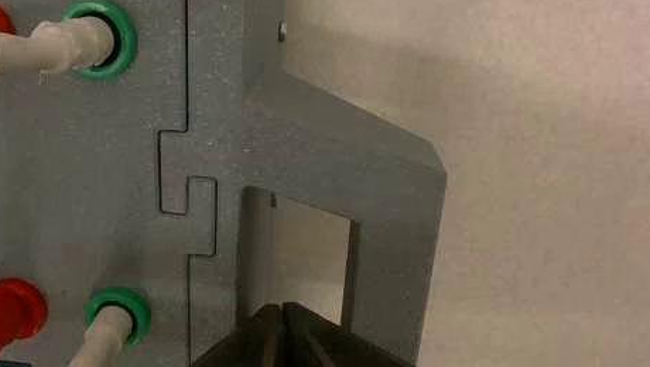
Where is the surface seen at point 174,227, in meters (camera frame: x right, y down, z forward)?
(-0.029, 0.009, 0.111)

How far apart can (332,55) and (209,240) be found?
6.2 centimetres

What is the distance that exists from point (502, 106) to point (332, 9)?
48 millimetres

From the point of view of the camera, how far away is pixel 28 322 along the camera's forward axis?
0.117m

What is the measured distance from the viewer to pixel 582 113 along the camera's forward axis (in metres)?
0.155

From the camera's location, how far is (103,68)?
98 mm

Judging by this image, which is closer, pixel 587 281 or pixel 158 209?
pixel 158 209

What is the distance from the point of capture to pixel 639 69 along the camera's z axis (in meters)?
0.151

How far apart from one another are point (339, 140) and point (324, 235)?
5.2 cm

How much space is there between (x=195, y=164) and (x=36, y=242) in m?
0.038

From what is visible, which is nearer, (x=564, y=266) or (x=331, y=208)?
(x=331, y=208)

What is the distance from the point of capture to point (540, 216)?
0.536 ft

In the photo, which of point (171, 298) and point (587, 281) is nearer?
point (171, 298)

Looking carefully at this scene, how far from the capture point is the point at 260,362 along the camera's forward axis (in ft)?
0.328

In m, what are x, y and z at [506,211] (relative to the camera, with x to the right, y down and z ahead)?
(0.046, 0.008, 0.163)

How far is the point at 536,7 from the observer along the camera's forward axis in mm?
147

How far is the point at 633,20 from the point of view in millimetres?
148

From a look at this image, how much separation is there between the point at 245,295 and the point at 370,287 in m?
0.026

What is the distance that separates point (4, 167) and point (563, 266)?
5.49 inches

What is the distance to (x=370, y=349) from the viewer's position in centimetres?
10.7

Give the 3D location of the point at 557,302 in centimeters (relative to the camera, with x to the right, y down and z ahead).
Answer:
(6.2, 3.3, 17.1)
